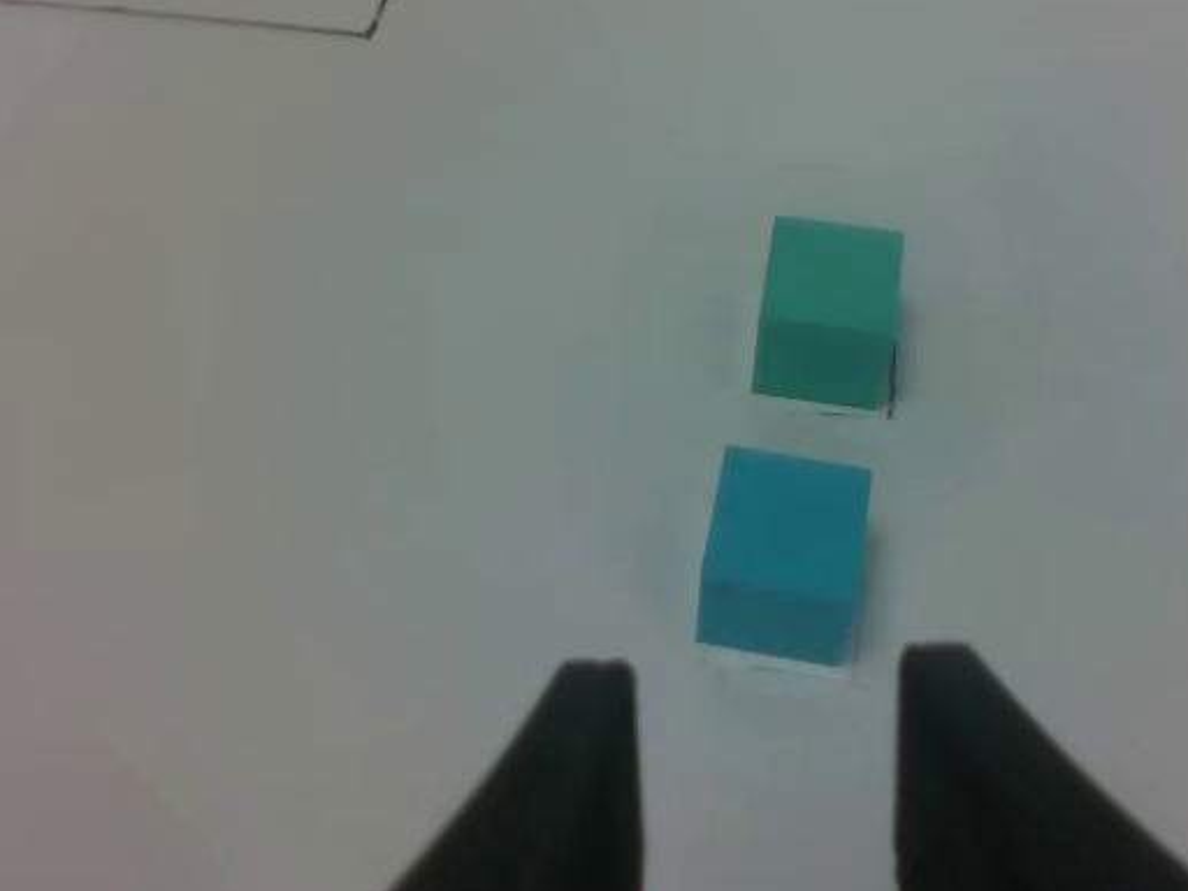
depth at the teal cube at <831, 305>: 415 millimeters.
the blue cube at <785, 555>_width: 41 millimeters.
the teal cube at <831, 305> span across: 40 millimeters.
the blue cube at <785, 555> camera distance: 363 millimeters.
